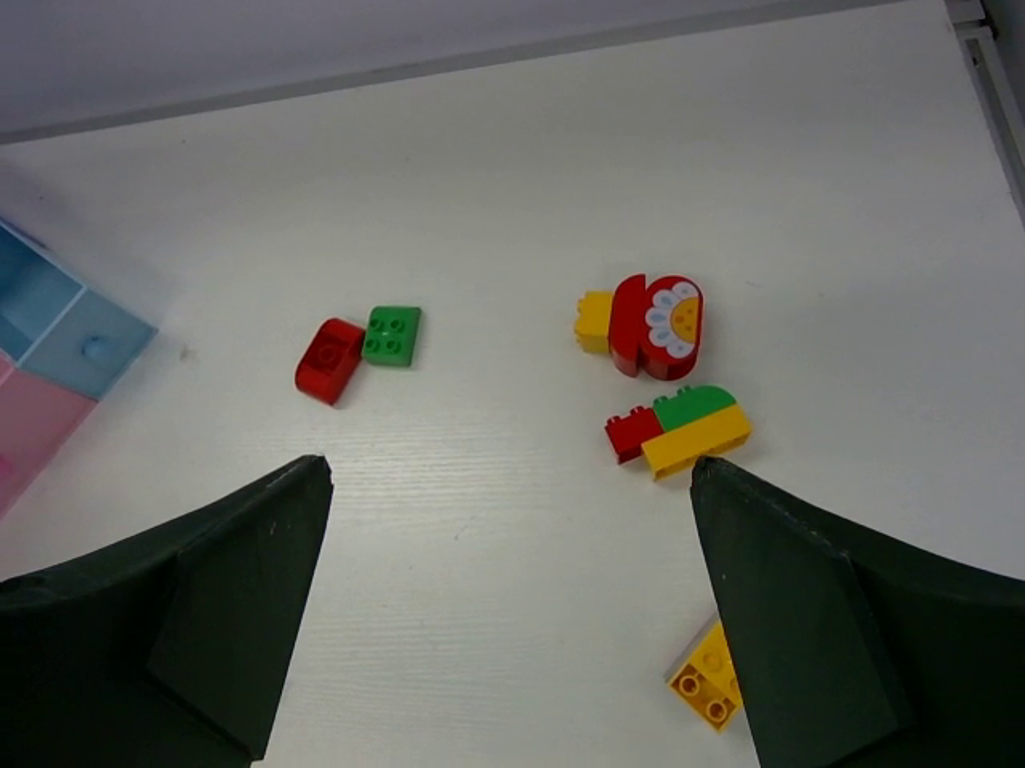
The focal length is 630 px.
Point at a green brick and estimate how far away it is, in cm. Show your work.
Position in the image: (393, 327)
Opposite edges: (385, 364), (396, 308)
Apparent span = sqrt((396 - 385)^2 + (364 - 308)^2) = 57 px
Actual span: about 4.3 cm
Distance = focal length * actual span / apparent span = 630 * 4.3 / 57 = 47.5 cm
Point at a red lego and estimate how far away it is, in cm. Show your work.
Position in the image: (325, 368)
Opposite edges: (310, 396), (350, 324)
Apparent span = sqrt((350 - 310)^2 + (396 - 324)^2) = 82 px
Actual span: about 5.9 cm
Distance = focal length * actual span / apparent span = 630 * 5.9 / 82 = 45.3 cm
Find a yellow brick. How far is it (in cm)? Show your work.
Position in the image: (724, 431)
Opposite edges: (649, 462), (747, 419)
Apparent span = sqrt((747 - 649)^2 + (462 - 419)^2) = 107 px
Actual span: about 6.4 cm
Distance = focal length * actual span / apparent span = 630 * 6.4 / 107 = 37.7 cm
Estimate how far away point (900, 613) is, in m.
0.068
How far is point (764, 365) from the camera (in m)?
0.415
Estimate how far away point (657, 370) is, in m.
0.412
